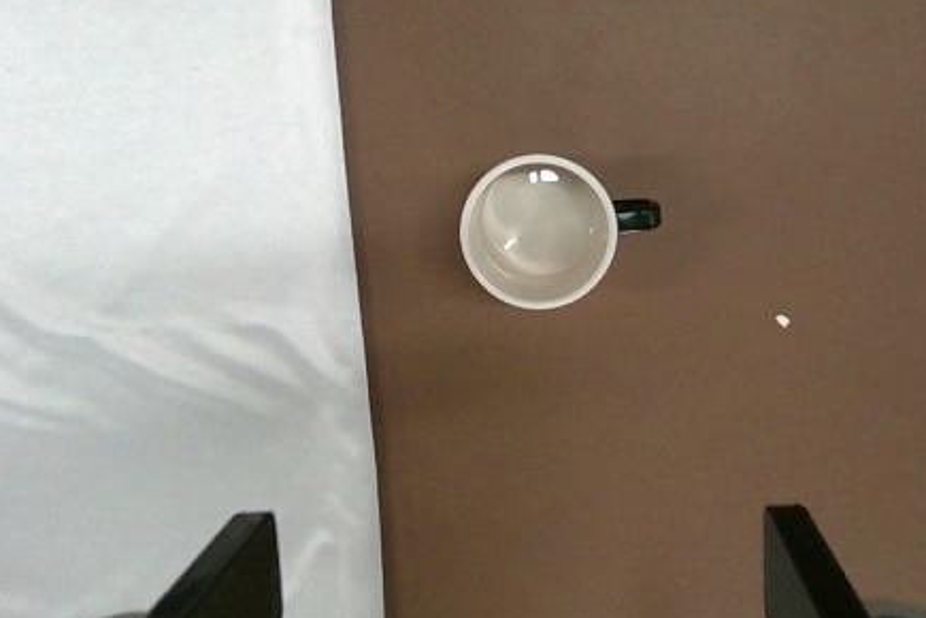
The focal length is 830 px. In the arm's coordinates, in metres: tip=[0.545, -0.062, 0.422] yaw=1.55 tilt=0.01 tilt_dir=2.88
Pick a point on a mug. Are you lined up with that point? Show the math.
Mug: pixel (541, 231)
Where the gripper would land: (555, 244)
Error right in the image ≈ -0.009 m
Error up in the image ≈ 0.010 m
Image right, in the arm's axes = (cos(yaw), sin(yaw)) = (cos(1.55), sin(1.55)) = (0.021, 1.000)
Image up, in the arm's axes = (-sin(yaw), cos(yaw)) = (-1.000, 0.021)
Move = error right · image right + error up · image up = -0.009 · (0.021, 1.000) + 0.010 · (-1.000, 0.021) = (-0.010, -0.009) m
New position = tip + move = (0.545, -0.062) + (-0.010, -0.009) = (0.535, -0.071) m
Distance to move = √((-0.010)² + (-0.009)²) = 0.013 m
Lined up (within 0.02 m)? 0.013 < 0.02, so yes
